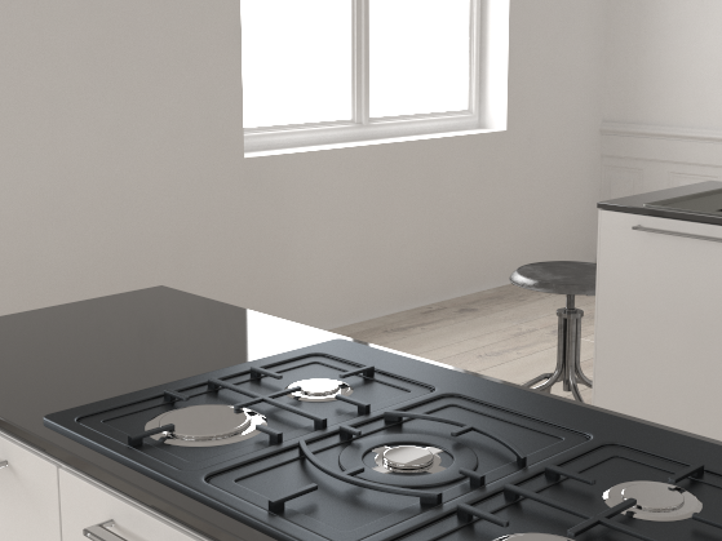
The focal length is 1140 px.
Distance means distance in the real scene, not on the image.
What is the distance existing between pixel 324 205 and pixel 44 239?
139 centimetres

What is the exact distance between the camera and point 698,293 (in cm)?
300

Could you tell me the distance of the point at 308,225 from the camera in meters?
5.08

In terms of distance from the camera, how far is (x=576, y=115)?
6.37 meters

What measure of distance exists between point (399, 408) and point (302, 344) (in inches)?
13.9

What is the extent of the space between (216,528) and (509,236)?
506 centimetres

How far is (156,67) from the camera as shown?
14.4ft

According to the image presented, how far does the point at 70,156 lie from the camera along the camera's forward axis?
420 centimetres

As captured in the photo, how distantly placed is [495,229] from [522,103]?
679 mm

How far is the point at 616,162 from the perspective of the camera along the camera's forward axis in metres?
6.53

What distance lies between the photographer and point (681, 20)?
6.11m

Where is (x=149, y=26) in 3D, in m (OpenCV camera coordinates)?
(-0.81, -0.93, 4.34)

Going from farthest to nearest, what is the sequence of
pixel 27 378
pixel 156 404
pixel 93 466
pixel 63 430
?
pixel 27 378 > pixel 156 404 > pixel 63 430 > pixel 93 466

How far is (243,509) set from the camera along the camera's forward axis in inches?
46.3

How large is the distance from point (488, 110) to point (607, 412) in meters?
4.67

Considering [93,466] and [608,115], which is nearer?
[93,466]

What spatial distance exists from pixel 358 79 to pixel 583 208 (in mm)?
1818

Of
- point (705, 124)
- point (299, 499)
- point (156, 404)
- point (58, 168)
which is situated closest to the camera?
point (299, 499)

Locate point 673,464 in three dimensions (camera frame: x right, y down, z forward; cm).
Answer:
(35, 22, 130)

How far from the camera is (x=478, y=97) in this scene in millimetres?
6031

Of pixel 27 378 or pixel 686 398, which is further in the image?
pixel 686 398

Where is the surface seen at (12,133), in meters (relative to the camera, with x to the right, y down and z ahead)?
(-1.23, -0.48, 4.02)

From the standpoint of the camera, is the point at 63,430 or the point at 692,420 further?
the point at 692,420
